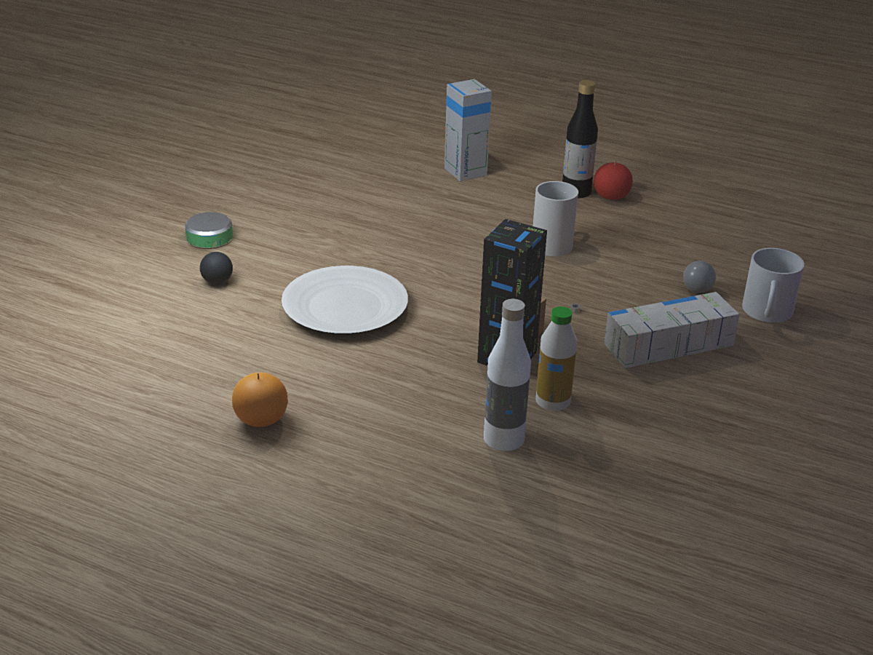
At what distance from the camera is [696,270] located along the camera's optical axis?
6.747ft

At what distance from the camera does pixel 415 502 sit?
63.83 inches

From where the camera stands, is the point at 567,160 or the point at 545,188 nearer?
the point at 545,188

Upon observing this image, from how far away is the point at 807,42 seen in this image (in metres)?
3.153

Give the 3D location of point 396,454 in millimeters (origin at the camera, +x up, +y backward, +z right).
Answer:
(-182, -1705, -57)

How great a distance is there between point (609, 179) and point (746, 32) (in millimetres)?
1127

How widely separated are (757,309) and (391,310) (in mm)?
620

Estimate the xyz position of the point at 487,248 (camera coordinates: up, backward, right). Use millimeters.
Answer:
(118, -1778, 75)

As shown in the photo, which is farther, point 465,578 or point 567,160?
point 567,160

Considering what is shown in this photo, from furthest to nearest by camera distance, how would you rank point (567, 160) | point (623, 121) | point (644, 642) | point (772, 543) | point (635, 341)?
1. point (623, 121)
2. point (567, 160)
3. point (635, 341)
4. point (772, 543)
5. point (644, 642)

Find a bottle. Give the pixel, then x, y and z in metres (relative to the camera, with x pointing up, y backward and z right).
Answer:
(581, 142), at (0.359, -2.311, 0.282)

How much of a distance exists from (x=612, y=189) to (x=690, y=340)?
516mm

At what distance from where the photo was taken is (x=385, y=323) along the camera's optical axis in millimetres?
1950

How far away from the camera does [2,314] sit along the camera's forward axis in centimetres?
197.8

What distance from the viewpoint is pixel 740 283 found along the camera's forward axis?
2.121 m

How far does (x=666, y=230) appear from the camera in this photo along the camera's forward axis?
2277 mm

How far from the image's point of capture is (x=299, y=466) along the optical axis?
5.505 feet

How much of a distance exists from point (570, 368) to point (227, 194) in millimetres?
909
